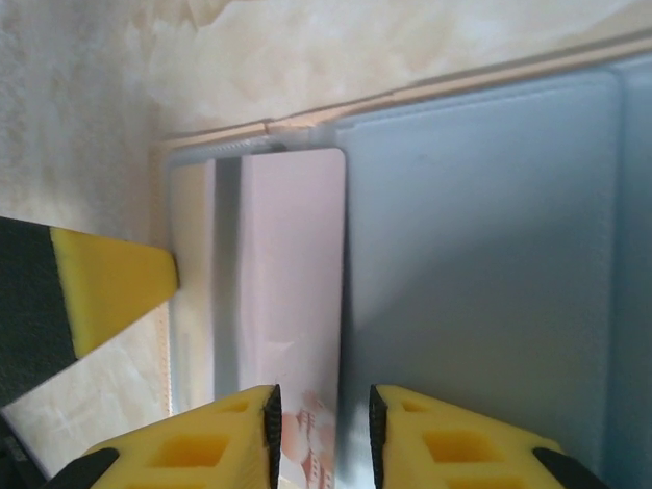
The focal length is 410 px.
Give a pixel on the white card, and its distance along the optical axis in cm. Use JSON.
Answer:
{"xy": [298, 257], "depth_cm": 11.0}

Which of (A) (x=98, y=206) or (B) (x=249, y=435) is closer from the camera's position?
(B) (x=249, y=435)

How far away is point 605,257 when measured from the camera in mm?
67

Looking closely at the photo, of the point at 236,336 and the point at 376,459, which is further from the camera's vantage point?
the point at 236,336

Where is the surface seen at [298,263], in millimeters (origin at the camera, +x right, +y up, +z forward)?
(-7, -5, 111)

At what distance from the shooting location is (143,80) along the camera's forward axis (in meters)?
0.163

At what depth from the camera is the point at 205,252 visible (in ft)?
0.466

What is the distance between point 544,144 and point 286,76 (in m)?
0.071

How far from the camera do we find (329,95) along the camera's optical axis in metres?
0.105

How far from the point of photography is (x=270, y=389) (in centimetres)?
8.5

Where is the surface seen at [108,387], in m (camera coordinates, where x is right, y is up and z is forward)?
(-0.113, -0.075, 0.210)

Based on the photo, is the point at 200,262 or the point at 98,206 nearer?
the point at 200,262

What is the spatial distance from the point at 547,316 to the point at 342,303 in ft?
0.153

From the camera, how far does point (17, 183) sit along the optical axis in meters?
0.284

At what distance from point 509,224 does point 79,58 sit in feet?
0.713

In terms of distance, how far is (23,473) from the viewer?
0.307 metres

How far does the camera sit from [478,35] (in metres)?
0.081

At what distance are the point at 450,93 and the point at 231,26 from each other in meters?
0.078
